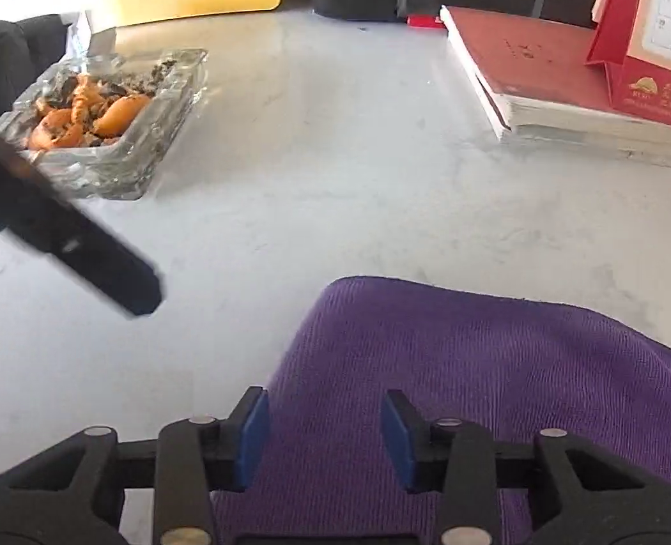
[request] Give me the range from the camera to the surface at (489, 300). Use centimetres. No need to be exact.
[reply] around 20 cm
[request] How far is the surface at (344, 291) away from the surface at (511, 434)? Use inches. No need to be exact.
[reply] around 3 in
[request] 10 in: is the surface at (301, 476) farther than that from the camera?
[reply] no
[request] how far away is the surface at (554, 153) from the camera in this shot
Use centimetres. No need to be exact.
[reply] around 27 cm
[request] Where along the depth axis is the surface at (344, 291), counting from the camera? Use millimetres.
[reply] around 197 mm
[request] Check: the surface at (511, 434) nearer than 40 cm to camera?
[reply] yes
